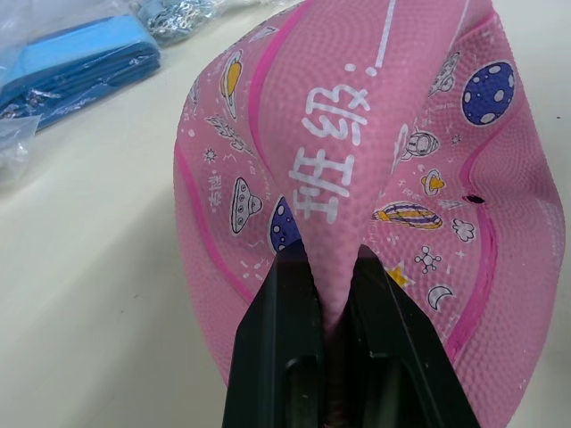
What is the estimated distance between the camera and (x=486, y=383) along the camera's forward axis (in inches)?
3.45

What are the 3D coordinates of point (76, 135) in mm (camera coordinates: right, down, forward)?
(-220, -85, 369)

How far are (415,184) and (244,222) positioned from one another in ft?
0.232

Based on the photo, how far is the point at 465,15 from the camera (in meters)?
0.106

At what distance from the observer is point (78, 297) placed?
0.239 m

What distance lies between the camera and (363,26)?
0.254 ft

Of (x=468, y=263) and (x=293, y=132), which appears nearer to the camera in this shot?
(x=293, y=132)

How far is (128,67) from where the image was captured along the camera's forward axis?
0.405 m

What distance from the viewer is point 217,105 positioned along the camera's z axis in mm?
114

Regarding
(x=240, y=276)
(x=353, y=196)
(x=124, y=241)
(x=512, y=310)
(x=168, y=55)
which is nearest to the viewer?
(x=353, y=196)

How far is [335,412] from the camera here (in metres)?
0.068

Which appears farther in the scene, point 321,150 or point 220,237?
point 220,237

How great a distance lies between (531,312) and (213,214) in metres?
0.111

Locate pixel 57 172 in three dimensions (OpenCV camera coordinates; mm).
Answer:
(-217, -42, 333)

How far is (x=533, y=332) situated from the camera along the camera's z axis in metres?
0.102

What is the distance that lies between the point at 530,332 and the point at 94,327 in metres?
0.230

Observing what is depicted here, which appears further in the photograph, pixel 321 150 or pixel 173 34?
pixel 173 34

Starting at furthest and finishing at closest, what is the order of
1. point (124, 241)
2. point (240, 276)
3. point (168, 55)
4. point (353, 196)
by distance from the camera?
1. point (168, 55)
2. point (124, 241)
3. point (240, 276)
4. point (353, 196)

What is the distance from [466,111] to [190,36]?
431 millimetres

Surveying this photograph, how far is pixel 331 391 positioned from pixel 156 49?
44.5 cm

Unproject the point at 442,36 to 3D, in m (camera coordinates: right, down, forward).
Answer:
(0.038, -0.044, 0.085)

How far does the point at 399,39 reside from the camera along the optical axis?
0.076 m
